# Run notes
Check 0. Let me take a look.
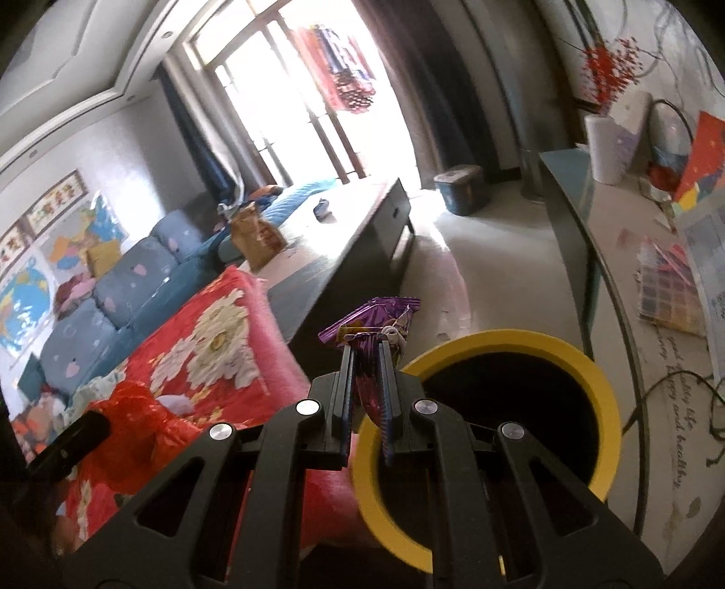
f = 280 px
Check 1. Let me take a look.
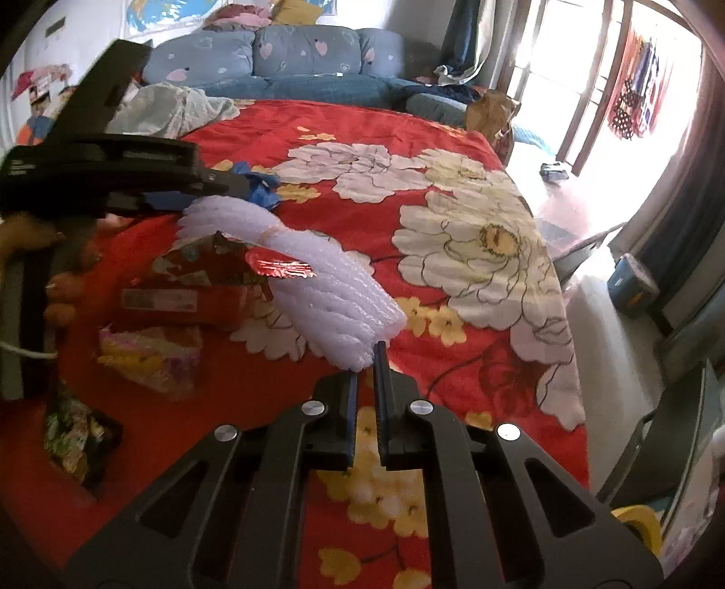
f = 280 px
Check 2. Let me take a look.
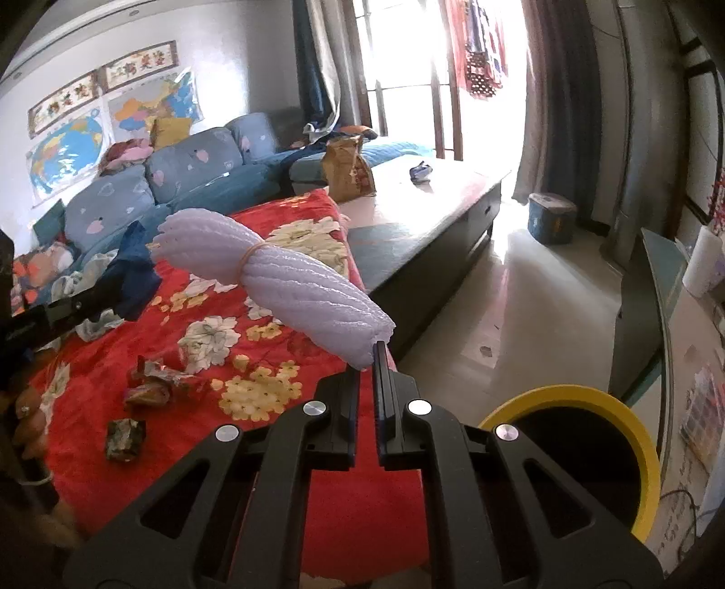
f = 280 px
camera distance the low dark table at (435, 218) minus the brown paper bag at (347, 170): -13.8 centimeters
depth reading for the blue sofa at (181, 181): 202.3 centimeters
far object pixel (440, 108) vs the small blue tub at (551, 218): pixel (440, 108)
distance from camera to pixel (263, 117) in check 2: 249.8 centimeters
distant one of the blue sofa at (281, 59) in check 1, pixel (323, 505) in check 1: the blue sofa at (281, 59) in check 1
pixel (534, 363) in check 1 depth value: 15.0 centimeters
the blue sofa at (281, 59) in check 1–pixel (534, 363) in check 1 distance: 256.3 centimeters
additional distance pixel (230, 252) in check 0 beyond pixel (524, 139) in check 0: 76.3 centimeters
